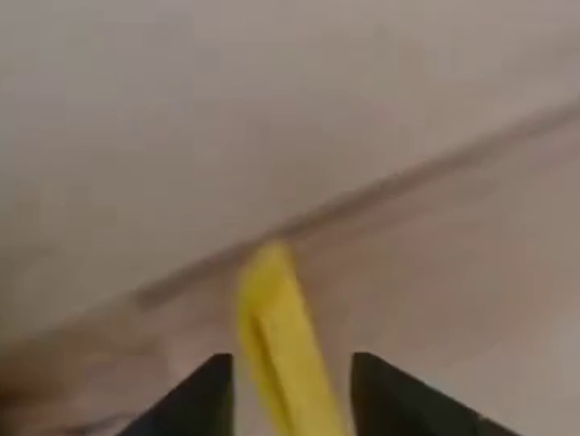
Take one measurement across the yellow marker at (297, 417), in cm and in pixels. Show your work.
Physical span ≈ 1.6 cm
Edges: (275, 425), (337, 404)
Span in pixels = √((337 − 275)² + (425 − 404)²) = 65 px
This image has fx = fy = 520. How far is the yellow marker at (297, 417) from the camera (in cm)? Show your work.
Distance = focal length × physical span ÷ span in pixels = 520 × 1.6 ÷ 65 = 12.8 cm
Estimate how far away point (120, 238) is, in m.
0.128
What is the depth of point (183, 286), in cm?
13.0
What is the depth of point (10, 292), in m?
0.134
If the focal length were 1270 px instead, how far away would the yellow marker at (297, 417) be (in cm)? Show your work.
Distance = focal length × physical span ÷ span in pixels = 1270 × 1.6 ÷ 65 = 31.3 cm
